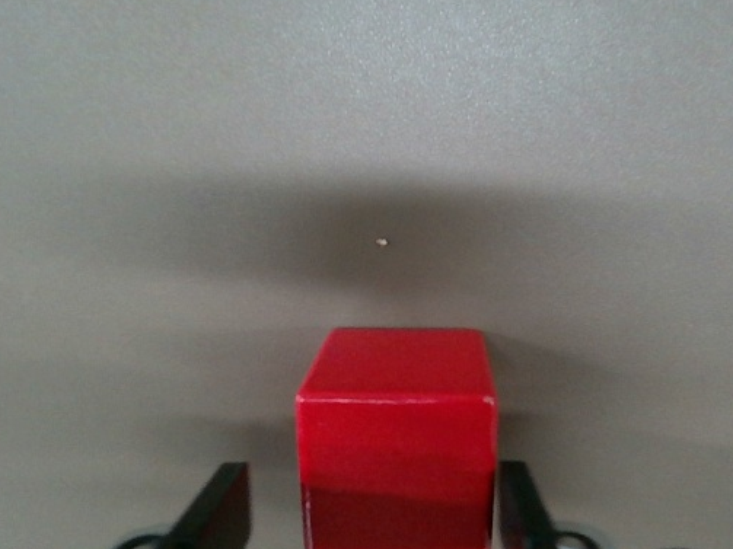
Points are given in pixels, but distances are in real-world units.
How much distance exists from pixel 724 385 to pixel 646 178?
0.074 m

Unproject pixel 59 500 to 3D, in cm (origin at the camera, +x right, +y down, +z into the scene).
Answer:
(-11.0, 8.1, 21.1)

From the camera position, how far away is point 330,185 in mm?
172

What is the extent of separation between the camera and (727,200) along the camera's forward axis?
0.527 ft

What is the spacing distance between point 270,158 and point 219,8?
0.044m

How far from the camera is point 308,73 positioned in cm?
16.4

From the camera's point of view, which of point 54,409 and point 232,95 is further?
point 54,409

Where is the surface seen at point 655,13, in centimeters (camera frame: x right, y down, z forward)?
(8.0, -7.3, 15.0)

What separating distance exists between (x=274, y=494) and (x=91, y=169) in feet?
0.405

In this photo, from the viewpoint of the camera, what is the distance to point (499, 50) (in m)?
0.157

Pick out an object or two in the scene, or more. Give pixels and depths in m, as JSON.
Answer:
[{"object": "block", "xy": [397, 443], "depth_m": 0.135}]

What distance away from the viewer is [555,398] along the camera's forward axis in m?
0.182

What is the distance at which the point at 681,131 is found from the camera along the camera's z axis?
6.19 inches

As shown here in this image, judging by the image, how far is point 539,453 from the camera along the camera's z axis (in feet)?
0.615

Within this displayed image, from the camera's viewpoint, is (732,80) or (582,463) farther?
(582,463)

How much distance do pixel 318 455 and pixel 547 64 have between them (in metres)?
0.123

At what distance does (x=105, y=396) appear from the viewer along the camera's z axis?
19.8 centimetres
